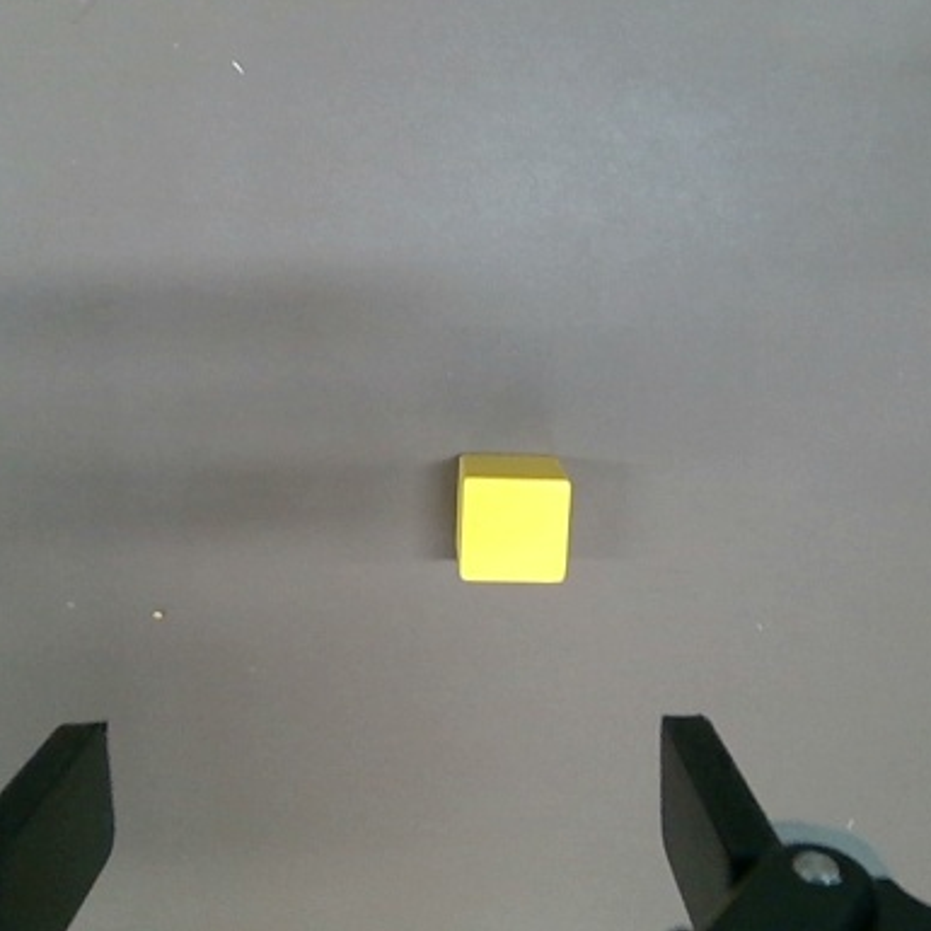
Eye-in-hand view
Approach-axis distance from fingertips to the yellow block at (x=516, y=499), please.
259 millimeters.
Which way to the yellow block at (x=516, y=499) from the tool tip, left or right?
Right.
